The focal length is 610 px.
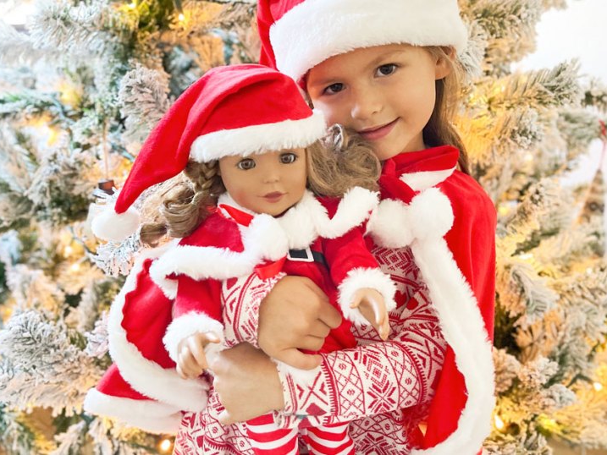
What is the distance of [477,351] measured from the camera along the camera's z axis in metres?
0.62

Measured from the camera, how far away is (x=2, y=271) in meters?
1.36

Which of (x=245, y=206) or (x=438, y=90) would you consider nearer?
(x=245, y=206)

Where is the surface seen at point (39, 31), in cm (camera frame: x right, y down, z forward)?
(-36, -27, 82)

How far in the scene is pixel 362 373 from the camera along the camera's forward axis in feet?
1.99

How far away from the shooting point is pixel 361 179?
2.02ft

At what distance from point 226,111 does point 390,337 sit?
0.98 feet

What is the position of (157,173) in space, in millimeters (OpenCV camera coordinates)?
(-133, -49, 557)

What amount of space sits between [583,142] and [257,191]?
834mm

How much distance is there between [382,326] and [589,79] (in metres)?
0.72

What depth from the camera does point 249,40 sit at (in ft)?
3.31

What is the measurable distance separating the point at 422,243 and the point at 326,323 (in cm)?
13

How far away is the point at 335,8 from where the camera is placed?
601 mm

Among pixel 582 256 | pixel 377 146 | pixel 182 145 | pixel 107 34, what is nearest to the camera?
pixel 182 145

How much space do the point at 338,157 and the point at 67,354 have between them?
1.60 feet

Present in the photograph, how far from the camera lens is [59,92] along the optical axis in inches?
42.1

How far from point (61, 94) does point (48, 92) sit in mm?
36

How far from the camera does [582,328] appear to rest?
1.01m

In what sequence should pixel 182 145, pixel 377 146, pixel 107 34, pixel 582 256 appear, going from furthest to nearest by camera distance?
1. pixel 582 256
2. pixel 107 34
3. pixel 377 146
4. pixel 182 145

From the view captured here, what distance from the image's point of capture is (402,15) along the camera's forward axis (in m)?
0.60

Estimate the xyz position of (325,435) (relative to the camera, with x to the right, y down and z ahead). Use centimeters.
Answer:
(2, 22, 64)

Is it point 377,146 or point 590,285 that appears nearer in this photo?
point 377,146

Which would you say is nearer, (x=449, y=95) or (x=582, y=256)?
(x=449, y=95)
